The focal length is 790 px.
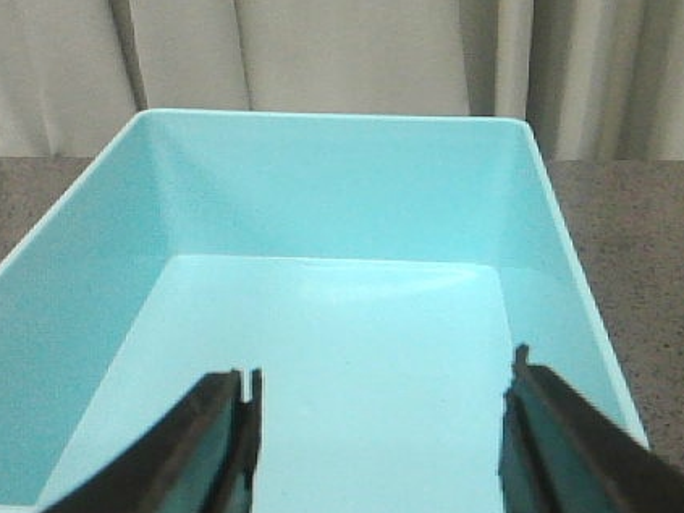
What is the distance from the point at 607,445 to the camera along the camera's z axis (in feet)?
0.292

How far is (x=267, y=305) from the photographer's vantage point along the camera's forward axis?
0.487 m

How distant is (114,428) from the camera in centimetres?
39.7

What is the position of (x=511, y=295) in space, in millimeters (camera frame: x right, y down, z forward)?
(99, 23, 458)

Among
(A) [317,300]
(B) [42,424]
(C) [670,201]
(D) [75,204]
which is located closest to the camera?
(B) [42,424]

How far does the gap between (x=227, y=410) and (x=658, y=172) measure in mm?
625

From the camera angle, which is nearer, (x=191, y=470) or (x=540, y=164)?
(x=191, y=470)

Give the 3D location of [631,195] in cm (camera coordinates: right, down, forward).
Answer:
(23.0, -4.9, 62.1)

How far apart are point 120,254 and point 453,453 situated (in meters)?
0.213

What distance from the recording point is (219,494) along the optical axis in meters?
0.102

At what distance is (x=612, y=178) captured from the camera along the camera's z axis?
650 mm

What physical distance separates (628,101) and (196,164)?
413 mm

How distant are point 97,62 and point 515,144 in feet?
1.164

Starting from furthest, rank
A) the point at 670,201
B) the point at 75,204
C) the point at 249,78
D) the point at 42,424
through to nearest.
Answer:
the point at 249,78, the point at 670,201, the point at 75,204, the point at 42,424

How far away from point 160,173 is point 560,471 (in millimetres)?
442

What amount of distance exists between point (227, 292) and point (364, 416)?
143 mm

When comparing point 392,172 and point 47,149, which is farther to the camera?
point 47,149

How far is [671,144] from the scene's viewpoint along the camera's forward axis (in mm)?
695

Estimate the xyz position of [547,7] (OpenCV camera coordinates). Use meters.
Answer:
(0.172, -0.209, 0.655)

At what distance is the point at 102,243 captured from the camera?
424mm

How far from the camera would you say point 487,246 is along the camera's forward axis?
51.5 centimetres

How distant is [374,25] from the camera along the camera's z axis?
2.070 feet

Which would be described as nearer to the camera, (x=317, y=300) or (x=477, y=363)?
(x=477, y=363)
